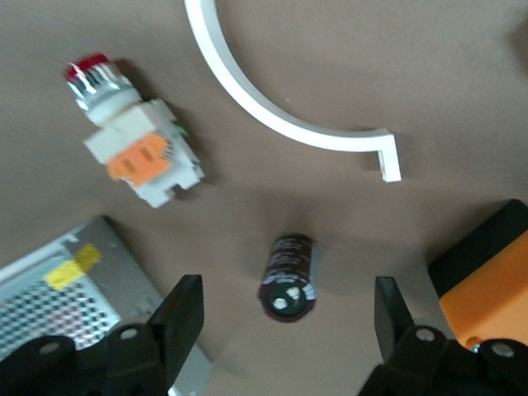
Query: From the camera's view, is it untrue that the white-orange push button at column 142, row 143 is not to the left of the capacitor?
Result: Yes.
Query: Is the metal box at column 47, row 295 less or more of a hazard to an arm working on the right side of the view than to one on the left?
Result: Less.
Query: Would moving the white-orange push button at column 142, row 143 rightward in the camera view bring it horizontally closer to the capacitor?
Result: Yes.
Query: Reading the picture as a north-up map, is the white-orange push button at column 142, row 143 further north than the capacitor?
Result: Yes.
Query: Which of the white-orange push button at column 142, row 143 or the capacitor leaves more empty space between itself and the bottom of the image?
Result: The white-orange push button.
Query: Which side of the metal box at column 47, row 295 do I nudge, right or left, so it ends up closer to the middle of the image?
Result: Left.
